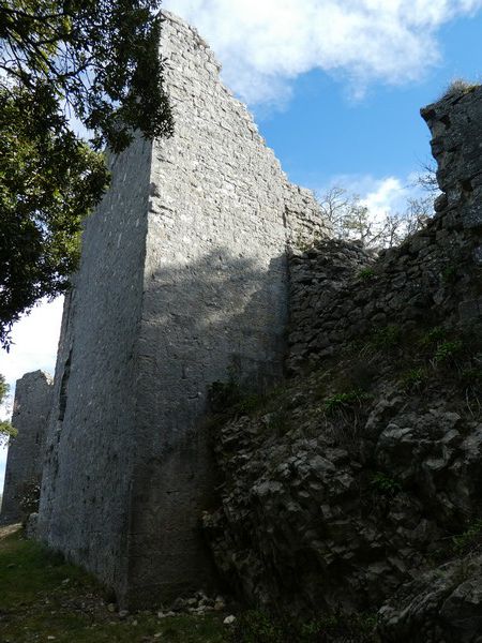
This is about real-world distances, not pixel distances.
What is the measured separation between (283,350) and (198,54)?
637 centimetres

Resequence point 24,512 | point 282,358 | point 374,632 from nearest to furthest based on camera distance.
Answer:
point 374,632
point 282,358
point 24,512

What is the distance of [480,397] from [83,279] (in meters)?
10.1

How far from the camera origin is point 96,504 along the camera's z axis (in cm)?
791

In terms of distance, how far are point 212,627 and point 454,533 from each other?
9.72 ft

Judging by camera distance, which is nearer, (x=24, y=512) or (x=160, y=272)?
(x=160, y=272)

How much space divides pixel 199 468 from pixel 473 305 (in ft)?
14.4

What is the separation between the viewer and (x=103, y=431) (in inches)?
326

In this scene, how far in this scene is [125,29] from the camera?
19.7 ft

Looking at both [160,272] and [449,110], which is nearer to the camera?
[449,110]

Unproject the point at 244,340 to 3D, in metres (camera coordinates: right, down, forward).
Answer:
(0.07, 0.34, 8.66)

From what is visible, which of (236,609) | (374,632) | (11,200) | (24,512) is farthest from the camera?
(24,512)

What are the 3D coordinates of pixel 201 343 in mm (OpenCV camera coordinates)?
(-648, 364, 8016)

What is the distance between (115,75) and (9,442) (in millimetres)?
20147

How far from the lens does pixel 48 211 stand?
7859 millimetres

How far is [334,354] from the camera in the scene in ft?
26.4

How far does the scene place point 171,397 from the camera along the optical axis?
7.32 meters

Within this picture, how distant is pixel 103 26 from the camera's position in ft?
19.6

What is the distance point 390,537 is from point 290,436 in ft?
6.39

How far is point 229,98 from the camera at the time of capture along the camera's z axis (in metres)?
10.4

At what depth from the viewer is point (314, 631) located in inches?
171

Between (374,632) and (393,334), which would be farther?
(393,334)

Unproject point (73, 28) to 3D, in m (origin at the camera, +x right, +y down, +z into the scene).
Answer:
(-2.09, -3.65, 6.03)
